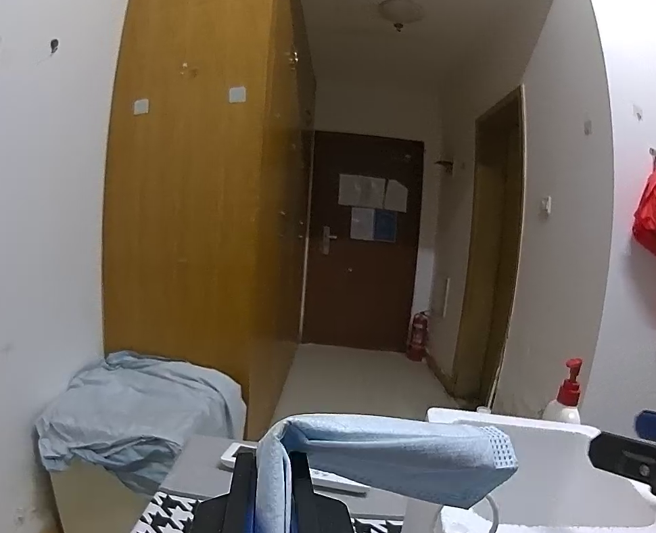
How far is point (421, 227) from me, looking through this camera?
=> 3.90 metres
What is the distance between the camera and point (339, 80)?
=> 3.82 metres
Point (339, 80) is how far from point (570, 194)?
=> 2.83 metres
